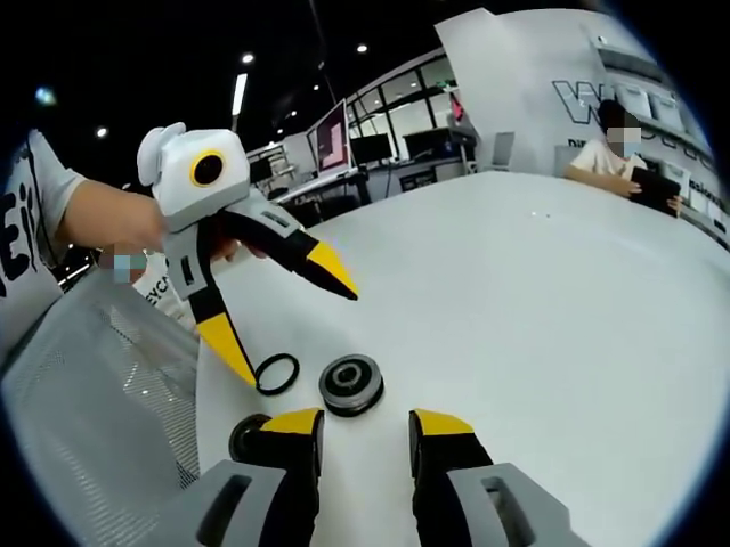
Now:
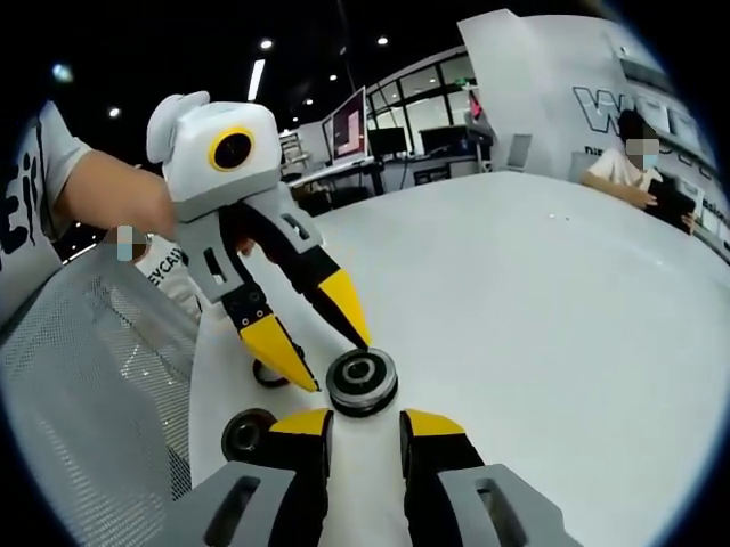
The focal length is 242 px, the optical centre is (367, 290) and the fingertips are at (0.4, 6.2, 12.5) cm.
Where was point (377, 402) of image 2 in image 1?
[365, 402]
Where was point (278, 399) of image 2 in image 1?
[277, 405]
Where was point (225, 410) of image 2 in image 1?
[229, 419]
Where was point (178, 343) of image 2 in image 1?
[180, 360]
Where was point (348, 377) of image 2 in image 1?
[338, 381]
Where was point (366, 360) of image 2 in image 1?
[353, 365]
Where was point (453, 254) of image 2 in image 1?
[436, 260]
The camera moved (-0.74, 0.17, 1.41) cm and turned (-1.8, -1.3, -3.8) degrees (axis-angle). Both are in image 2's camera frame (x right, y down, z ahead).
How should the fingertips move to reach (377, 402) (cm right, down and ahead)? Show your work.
Same point in image 1: (365, 402)
Lens distortion: too large to triangulate
Estimated depth ≈ 12.2 cm
Right of the camera ≈ 0.6 cm
Down from the camera ≈ 6.1 cm
From the fingertips = (right, down, depth) - fingertips = (0.6, 6.1, 12.2) - (0.4, 6.2, 12.5) = (0.2, -0.1, -0.3) cm
Between the fingers? yes
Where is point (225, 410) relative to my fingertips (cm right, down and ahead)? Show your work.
Same point in image 1: (229, 419)
Lens distortion: too large to triangulate
Estimated depth ≈ 14.1 cm
Right of the camera ≈ -10.6 cm
Down from the camera ≈ 8.9 cm
From the fingertips = (right, down, depth) - fingertips = (-10.6, 8.9, 14.1) - (0.4, 6.2, 12.5) = (-11.0, 2.7, 1.6) cm
Between the fingers? no
